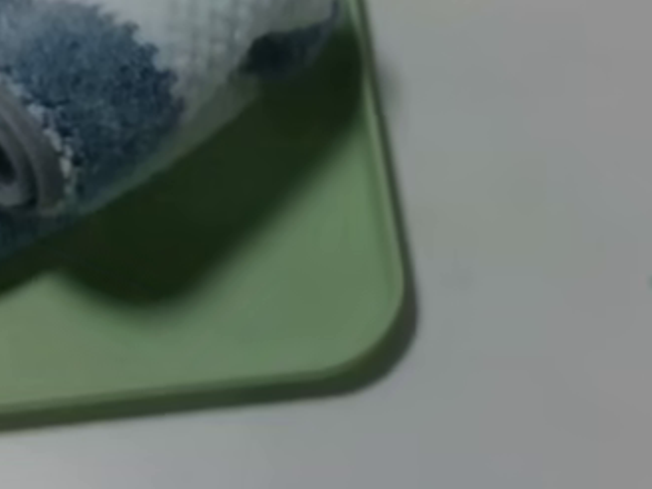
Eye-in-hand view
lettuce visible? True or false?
False.
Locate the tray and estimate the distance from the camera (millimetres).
x=255, y=311, 393 mm
